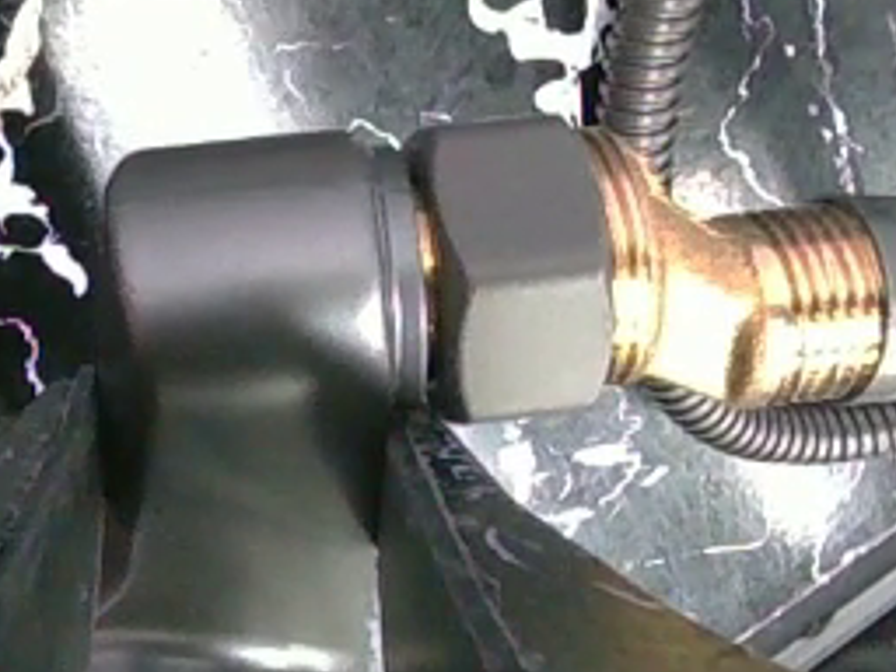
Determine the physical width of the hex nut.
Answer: 0.015 m
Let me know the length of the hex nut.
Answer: 0.026 m
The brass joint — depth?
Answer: 0.127 m
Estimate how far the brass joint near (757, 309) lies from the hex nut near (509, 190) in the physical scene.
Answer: 0.027 m
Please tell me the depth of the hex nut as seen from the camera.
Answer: 0.123 m
